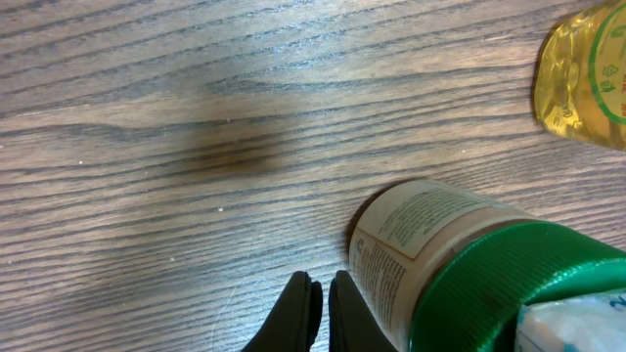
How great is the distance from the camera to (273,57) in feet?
0.41

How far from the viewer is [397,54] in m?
0.14

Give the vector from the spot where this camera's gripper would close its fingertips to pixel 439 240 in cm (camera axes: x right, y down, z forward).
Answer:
(3.9, -1.5, 0.0)

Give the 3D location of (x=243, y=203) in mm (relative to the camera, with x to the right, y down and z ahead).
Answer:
(-30, 12, 136)

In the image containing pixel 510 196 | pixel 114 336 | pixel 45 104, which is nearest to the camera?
pixel 45 104

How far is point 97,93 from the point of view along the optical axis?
0.12 m

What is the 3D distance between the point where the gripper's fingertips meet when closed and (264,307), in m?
0.06

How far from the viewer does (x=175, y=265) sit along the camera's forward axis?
0.14 m

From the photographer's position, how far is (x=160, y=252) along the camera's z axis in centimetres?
13.4

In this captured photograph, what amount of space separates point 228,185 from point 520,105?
0.14 m

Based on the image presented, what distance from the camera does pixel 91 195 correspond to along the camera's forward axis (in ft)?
0.41

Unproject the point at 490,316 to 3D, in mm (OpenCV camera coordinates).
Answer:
(39, 31, 70)

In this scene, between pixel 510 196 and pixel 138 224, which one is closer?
pixel 138 224

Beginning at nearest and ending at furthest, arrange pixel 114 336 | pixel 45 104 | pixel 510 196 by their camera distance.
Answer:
1. pixel 45 104
2. pixel 114 336
3. pixel 510 196

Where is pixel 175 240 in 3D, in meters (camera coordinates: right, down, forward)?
(-0.058, 0.027, 0.134)

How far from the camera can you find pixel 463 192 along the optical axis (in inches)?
4.77

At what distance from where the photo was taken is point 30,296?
0.419 feet

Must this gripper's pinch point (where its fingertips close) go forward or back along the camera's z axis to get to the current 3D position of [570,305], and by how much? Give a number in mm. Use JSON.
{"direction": "back", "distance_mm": 31}

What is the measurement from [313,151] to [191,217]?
59 mm

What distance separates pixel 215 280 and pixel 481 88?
0.15 metres

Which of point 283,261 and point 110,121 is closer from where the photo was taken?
point 110,121

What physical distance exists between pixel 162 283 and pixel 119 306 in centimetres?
2.1

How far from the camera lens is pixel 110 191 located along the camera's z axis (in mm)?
125

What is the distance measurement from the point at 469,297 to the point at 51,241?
0.493ft

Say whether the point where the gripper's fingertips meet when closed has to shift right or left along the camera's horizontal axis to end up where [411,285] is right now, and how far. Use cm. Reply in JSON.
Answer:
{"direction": "right", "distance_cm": 3.0}

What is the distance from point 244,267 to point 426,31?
13.0 cm

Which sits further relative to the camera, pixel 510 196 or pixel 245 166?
pixel 510 196
